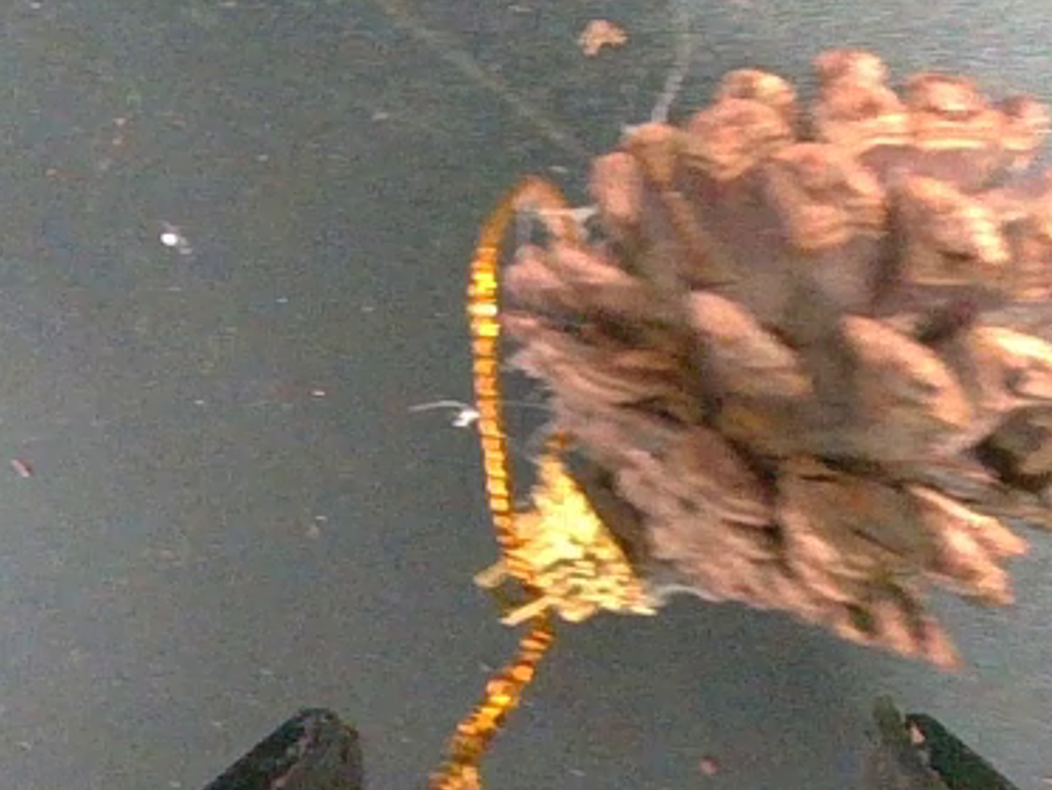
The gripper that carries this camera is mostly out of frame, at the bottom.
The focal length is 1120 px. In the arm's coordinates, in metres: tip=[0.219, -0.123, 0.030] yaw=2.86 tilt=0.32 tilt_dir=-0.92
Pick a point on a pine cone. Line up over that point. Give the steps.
Pine cone: at (813, 354)
Going straight down, the gripper lands at: (681, 647)
Gap right in the picture ≈ 0.016 m
Gap up in the picture ≈ 0.041 m
Picture right, in the arm's axes = (cos(yaw), sin(yaw)) = (cos(2.86), sin(2.86)) = (-0.961, 0.278)
Picture up, in the arm's axes = (-sin(yaw), cos(yaw)) = (-0.278, -0.961)
Move = gap right · picture right + gap up · picture up = 0.016 · (-0.961, 0.278) + 0.041 · (-0.278, -0.961) = (-0.027, -0.035) m
Target = tip + move = (0.219, -0.123) + (-0.027, -0.035) = (0.192, -0.158) m
Distance to move = √((-0.027)² + (-0.035)²) = 0.044 m
Lined up to begin with (within 0.02 m)? 0.044 ≥ 0.02, so no
